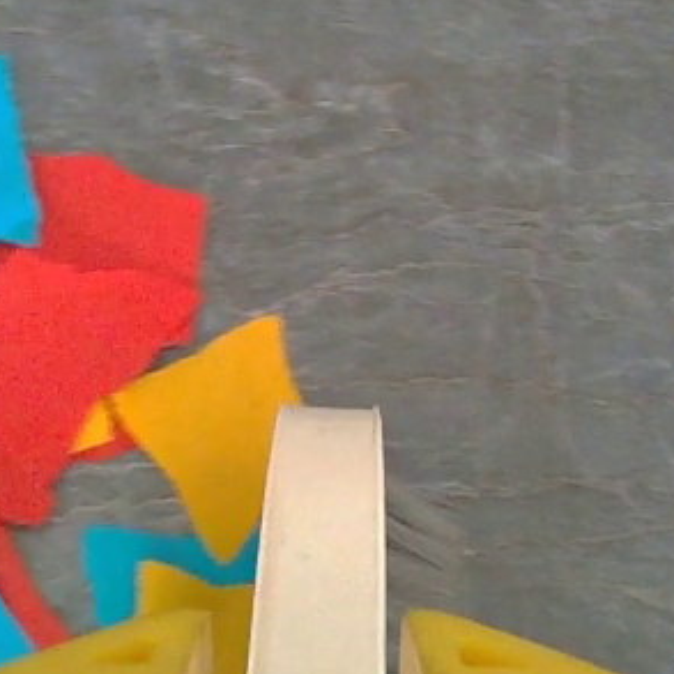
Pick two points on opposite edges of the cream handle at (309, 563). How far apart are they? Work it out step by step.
Actual size ≈ 1.4 cm
Opposite edges: (258, 563), (385, 563)
Size in pixels = 385 − 258 = 127 px
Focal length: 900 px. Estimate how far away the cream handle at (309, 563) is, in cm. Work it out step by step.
Distance from the camera = focal length × actual size / size in pixels = 900 × 1.4 / 127 = 9.9 cm
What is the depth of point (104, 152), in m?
0.259
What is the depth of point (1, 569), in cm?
21.4
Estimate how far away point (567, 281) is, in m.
0.284
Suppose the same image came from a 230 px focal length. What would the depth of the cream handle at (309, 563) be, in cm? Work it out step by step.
Distance from the camera = focal length × actual size / size in pixels = 230 × 1.4 / 127 = 2.5 cm
